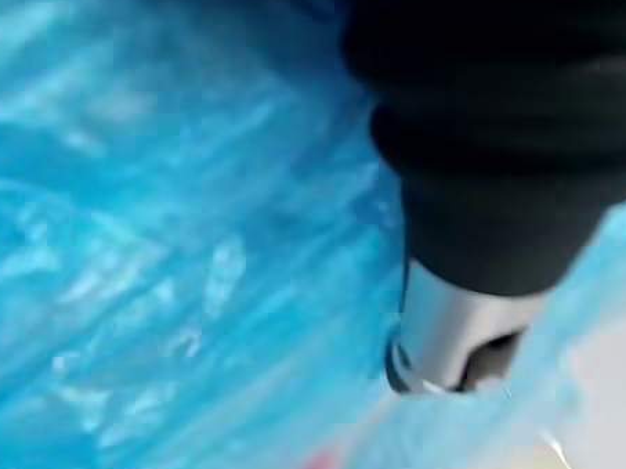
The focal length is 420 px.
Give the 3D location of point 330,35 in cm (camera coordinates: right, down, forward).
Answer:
(0.5, -5.2, 11.1)

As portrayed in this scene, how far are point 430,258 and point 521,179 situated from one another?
3.4cm

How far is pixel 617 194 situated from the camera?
0.086 metres

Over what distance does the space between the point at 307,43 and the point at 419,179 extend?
0.058 meters

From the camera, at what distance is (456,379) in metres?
0.134

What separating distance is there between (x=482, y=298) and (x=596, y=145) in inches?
1.80

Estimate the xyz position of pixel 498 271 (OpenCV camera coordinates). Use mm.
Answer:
(46, 9, 106)

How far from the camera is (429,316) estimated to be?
4.74 inches

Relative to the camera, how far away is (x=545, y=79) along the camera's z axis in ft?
0.236

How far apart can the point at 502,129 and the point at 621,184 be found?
0.029 metres

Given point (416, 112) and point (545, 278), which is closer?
point (416, 112)

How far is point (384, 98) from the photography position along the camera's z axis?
92 millimetres

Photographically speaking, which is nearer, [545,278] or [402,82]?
[402,82]

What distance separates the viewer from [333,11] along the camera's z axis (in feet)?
0.329

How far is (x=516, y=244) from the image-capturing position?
97 millimetres

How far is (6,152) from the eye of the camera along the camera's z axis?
0.415 ft

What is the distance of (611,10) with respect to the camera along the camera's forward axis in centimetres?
6.8

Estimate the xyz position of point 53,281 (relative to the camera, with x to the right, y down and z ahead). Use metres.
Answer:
(-0.079, 0.014, 0.126)

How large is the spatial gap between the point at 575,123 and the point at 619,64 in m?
0.011
